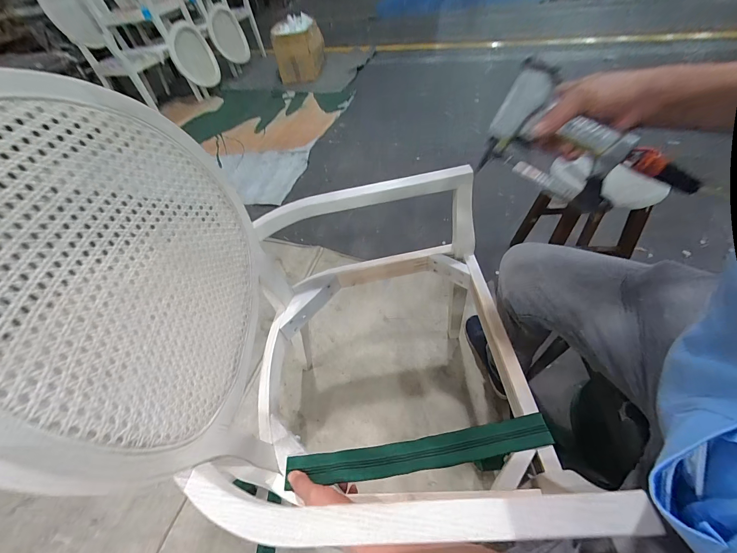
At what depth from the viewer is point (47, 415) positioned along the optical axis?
0.235 meters

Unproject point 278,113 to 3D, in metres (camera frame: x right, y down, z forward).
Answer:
(-0.707, -1.276, 2.427)

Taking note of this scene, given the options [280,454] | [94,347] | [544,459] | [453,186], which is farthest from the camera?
[453,186]

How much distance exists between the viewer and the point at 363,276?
76.7 cm

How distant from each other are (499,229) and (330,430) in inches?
42.49

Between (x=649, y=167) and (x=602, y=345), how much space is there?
0.268m

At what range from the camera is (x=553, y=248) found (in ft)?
1.892

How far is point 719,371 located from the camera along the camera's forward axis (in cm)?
25.3

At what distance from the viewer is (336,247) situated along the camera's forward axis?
152.2cm

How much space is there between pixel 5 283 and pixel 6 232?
47 mm

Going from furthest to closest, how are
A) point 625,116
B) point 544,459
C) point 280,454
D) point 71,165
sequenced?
point 280,454, point 544,459, point 625,116, point 71,165

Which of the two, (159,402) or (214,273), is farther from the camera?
(214,273)

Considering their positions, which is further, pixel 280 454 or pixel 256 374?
pixel 256 374

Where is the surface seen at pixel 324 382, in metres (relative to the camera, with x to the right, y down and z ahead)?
(-0.144, 0.349, 1.023)

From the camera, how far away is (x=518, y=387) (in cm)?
51.8

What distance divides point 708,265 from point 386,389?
1.238m

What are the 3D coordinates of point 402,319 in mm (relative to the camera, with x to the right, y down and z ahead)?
(122, 158, 1134)

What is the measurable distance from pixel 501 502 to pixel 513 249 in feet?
1.519

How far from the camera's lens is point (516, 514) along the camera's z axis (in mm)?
275

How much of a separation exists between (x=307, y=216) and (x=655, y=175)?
0.541m

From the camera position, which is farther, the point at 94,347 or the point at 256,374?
the point at 256,374

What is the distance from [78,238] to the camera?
12.42 inches

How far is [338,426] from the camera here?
930 millimetres
